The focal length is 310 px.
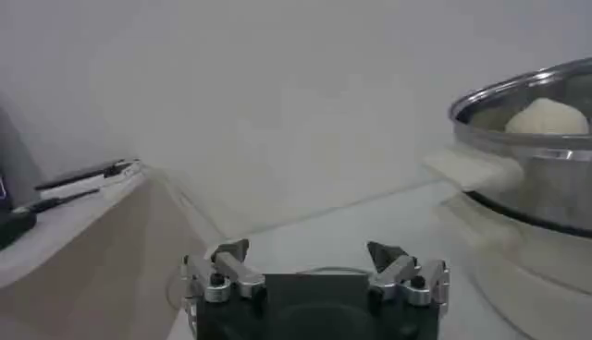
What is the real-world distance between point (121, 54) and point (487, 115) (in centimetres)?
61.8

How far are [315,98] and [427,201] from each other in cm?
29.5

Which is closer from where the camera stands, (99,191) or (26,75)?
(99,191)

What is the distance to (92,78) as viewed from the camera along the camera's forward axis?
0.588 meters

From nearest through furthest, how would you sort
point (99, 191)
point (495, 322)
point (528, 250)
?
1. point (528, 250)
2. point (495, 322)
3. point (99, 191)

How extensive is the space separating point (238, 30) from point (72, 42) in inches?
12.32

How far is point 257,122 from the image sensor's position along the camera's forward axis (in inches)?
24.06

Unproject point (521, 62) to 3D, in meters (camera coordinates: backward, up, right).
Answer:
(-0.574, 0.205, 0.431)

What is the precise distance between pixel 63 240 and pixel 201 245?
33.9cm

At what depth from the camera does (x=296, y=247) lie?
58.0cm

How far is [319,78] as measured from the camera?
0.582 m

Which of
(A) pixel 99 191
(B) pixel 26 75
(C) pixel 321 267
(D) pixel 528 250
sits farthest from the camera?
(B) pixel 26 75

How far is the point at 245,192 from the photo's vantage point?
0.662 meters

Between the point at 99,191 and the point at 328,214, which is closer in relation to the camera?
the point at 99,191

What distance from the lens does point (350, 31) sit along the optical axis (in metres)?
0.554

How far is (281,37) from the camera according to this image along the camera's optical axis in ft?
1.829

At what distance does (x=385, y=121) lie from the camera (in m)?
0.610

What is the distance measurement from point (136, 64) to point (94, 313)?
2.106 ft

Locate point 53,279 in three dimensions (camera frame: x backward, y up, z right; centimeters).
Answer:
(-74.5, -26.9, -59.3)

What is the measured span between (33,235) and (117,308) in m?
0.451

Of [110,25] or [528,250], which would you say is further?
[110,25]

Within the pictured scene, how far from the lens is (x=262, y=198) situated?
667mm

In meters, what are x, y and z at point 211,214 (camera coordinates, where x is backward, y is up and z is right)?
(-0.681, -0.099, -0.185)
